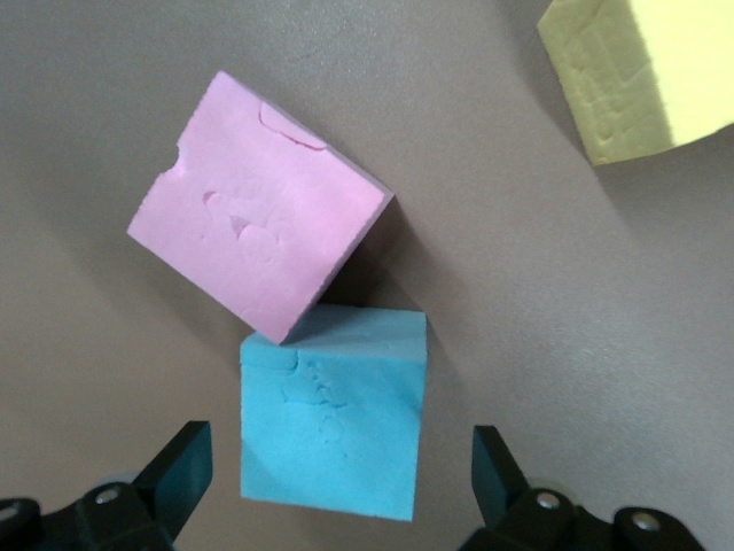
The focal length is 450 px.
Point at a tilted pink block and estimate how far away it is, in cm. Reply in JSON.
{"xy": [258, 207], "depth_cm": 13.7}
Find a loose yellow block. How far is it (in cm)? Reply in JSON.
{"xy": [642, 69], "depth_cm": 11.8}
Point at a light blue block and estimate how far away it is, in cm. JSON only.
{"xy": [334, 419], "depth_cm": 14.8}
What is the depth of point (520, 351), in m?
0.20
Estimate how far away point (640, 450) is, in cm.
19.7
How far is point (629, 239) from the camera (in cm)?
18.1
